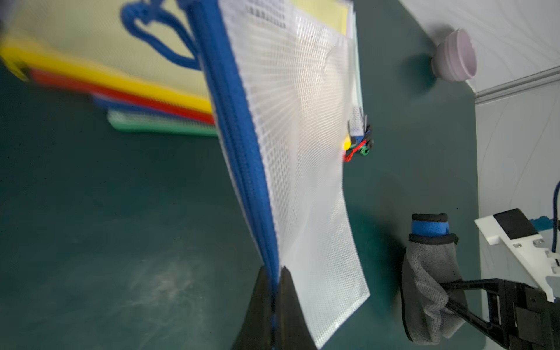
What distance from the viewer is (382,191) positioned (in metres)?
0.33

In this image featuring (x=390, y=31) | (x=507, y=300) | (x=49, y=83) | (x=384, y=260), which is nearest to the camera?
(x=49, y=83)

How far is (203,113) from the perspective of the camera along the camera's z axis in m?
0.19

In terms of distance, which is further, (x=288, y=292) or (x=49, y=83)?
(x=49, y=83)

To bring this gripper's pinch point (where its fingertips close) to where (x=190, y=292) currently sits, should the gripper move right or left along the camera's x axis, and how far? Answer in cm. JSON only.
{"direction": "left", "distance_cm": 8.2}

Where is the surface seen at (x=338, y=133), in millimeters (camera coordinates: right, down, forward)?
(61, -36, 200)

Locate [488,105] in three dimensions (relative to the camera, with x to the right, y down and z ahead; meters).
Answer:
(0.661, -0.195, 0.613)

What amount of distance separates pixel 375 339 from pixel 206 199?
12.68 inches

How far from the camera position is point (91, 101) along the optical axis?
0.16m

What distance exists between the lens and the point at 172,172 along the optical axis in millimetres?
183

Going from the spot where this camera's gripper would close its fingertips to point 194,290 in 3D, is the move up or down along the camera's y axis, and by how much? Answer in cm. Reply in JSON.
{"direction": "down", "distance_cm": 5.5}

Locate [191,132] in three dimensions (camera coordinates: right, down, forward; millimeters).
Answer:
(-85, -36, 192)

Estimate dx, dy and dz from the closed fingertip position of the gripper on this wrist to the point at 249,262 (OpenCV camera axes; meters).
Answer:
(-0.031, 0.042, 0.117)

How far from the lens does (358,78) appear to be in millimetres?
316

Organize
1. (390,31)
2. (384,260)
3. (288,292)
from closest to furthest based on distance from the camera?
(288,292) < (384,260) < (390,31)

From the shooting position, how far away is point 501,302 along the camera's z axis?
226 millimetres

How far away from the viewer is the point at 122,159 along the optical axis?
0.542ft

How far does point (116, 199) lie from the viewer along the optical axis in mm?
162

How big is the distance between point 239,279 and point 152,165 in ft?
0.45

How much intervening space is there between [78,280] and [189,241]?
0.258 feet

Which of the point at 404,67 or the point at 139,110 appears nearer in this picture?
the point at 139,110

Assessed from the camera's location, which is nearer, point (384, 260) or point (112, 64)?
point (112, 64)

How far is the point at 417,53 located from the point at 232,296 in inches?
22.51

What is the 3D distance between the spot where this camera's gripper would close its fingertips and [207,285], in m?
0.13

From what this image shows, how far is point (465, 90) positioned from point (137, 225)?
0.83 metres

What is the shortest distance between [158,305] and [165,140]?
0.14m

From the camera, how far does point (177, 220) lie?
0.18 m
